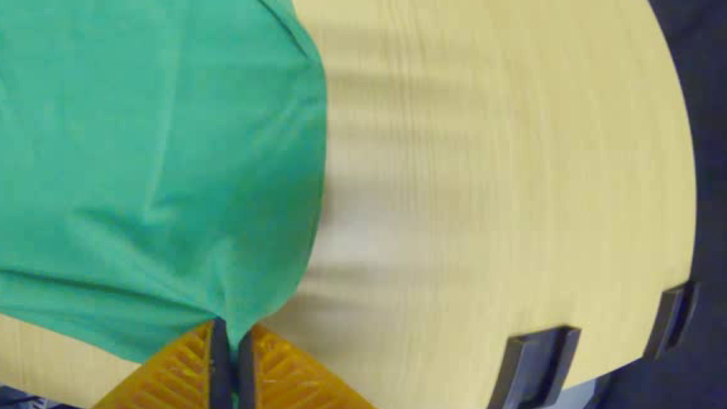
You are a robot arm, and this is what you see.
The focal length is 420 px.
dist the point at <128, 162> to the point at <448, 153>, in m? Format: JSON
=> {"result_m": 0.191}
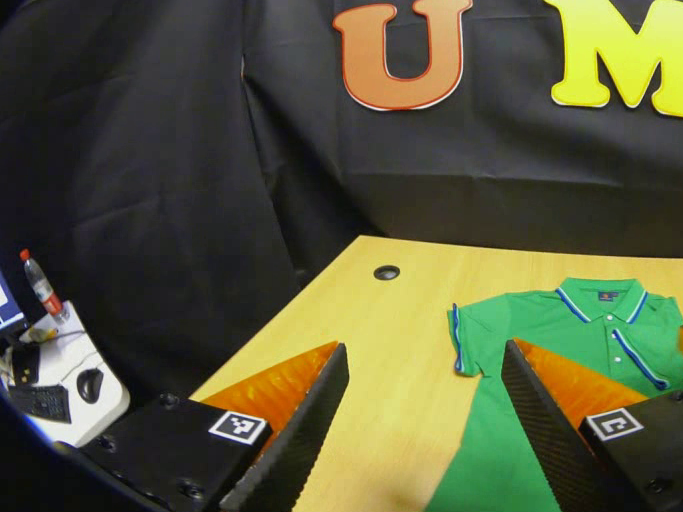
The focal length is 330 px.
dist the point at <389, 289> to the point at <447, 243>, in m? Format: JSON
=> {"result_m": 0.215}
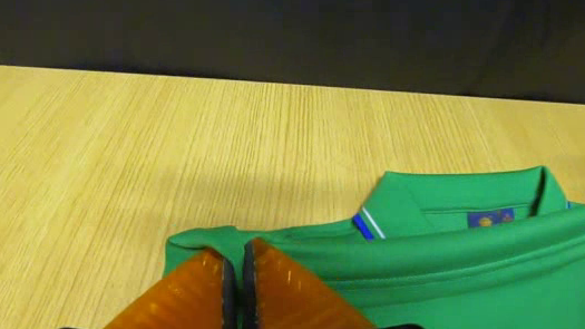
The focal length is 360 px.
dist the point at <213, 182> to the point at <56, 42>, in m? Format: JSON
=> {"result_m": 0.220}
